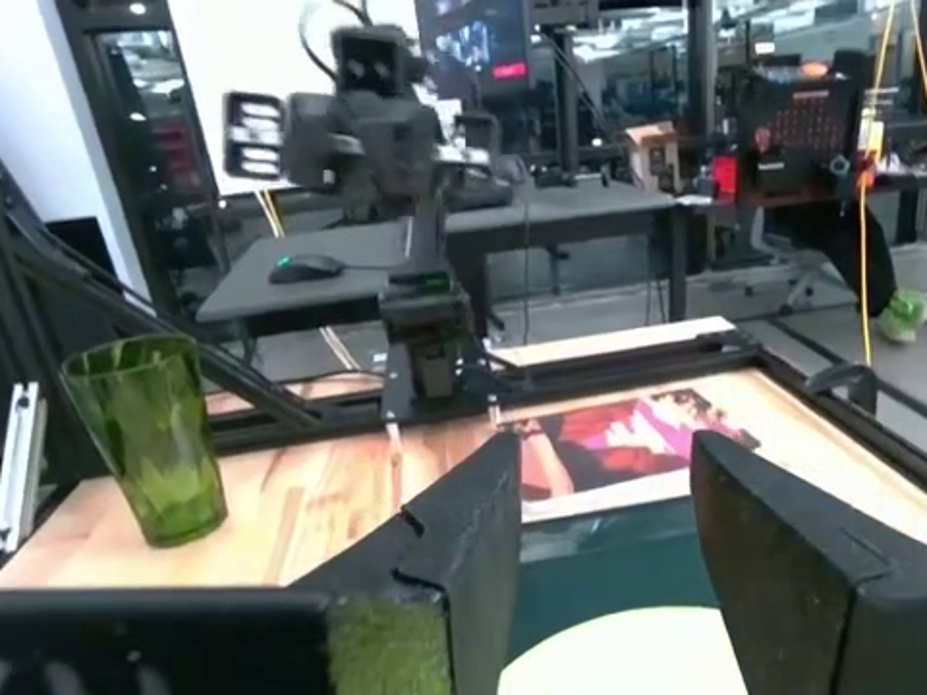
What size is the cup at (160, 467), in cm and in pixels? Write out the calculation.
Actual span ≈ 17.0 cm
Edges: (121, 338), (184, 543)
Apparent span = √((184 - 121)² + (543 - 338)²) = 214 px
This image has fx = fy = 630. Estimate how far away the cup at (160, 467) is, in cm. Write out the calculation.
Depth = focal length · actual span / apparent span = 630 · 17.0 / 214 = 50.0 cm
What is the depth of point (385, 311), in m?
0.616
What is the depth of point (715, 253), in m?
3.663
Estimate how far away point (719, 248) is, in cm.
366.1
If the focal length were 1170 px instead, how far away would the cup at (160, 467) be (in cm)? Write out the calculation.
Depth = focal length · actual span / apparent span = 1170 · 17.0 / 214 = 92.9 cm
